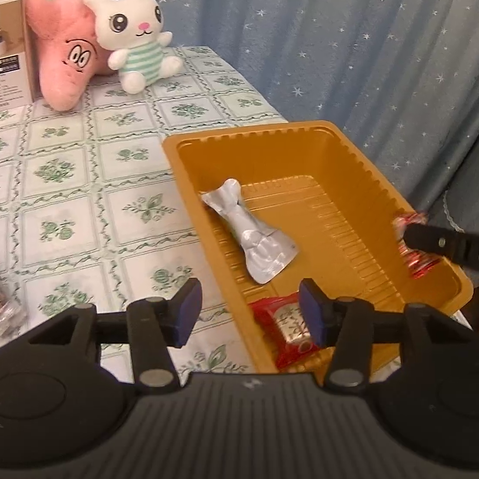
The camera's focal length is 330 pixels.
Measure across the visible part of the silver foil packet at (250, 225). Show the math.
Physical span ≈ 10.6 cm
Edge pixels: (223, 183), (280, 271)
Apparent span = sqrt((280 - 223)^2 + (271 - 183)^2) = 105 px
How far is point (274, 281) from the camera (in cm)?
29.9
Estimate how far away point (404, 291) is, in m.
0.303
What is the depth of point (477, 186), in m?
0.942
